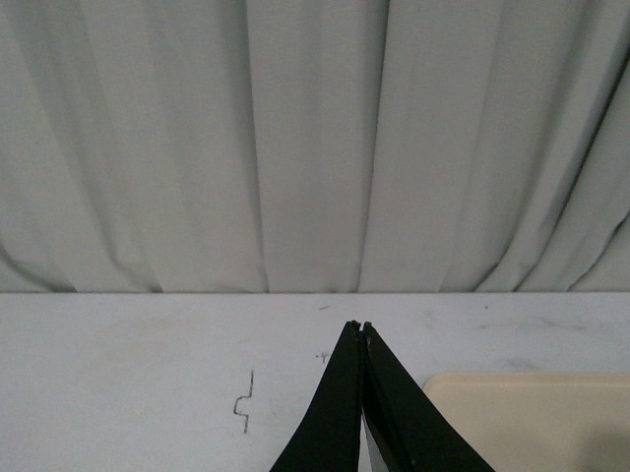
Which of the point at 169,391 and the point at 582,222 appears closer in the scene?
the point at 169,391

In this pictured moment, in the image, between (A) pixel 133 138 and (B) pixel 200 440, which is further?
(A) pixel 133 138

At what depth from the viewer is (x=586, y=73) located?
0.345m

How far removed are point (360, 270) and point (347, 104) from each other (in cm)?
21.1

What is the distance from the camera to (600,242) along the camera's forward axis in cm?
45.9

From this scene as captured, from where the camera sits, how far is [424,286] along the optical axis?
513 mm

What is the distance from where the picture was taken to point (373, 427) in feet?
0.260

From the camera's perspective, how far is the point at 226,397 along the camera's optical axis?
38.7 cm

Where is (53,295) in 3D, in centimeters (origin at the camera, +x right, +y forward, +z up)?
(-35.4, 52.8, -7.3)

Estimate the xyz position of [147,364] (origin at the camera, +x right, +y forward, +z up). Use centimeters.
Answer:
(-18.2, 42.5, -13.3)

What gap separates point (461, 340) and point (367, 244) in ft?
0.512

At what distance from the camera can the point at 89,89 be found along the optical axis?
0.358m

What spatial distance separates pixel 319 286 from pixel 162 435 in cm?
24.5

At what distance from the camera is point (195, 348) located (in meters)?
0.444

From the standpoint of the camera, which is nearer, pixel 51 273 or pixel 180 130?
pixel 180 130

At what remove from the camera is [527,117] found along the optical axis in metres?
0.376

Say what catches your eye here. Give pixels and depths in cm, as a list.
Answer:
- plate [536,414]: 36.9 cm

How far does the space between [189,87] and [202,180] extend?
0.092 meters
